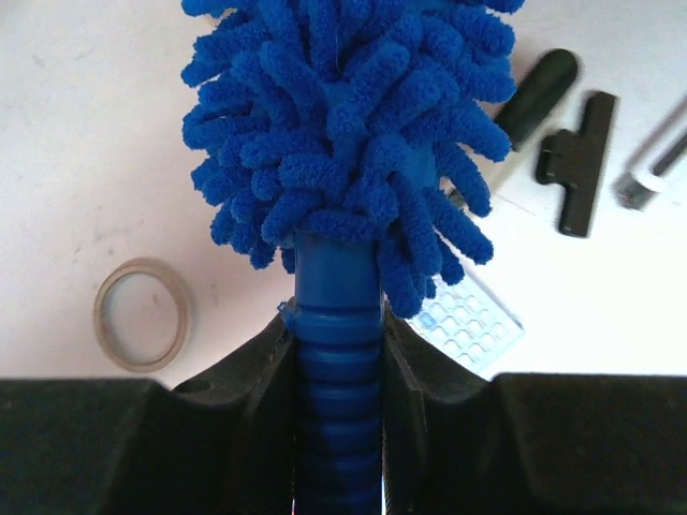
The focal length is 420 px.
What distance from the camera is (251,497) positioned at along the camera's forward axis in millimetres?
69

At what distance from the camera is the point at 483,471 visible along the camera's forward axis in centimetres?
4.7

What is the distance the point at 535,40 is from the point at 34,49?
0.44 meters

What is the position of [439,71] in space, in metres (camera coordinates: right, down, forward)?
(0.022, -0.043, 0.096)

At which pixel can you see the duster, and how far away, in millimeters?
(344,129), 94 millimeters

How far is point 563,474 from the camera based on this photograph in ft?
0.10

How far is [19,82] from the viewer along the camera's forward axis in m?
0.40

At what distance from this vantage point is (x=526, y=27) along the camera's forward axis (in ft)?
1.00

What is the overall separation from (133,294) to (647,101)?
0.43 m

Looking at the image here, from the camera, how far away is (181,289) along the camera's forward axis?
0.36 meters

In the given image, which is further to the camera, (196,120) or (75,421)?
(196,120)

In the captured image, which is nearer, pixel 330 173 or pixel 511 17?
pixel 330 173

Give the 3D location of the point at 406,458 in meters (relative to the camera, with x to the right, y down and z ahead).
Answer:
(0.012, 0.037, 0.077)

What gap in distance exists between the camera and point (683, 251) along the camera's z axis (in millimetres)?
283

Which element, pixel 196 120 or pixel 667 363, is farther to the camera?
pixel 667 363

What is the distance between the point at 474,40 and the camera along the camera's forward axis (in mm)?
102

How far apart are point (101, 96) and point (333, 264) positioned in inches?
14.92

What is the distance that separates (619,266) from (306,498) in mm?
278
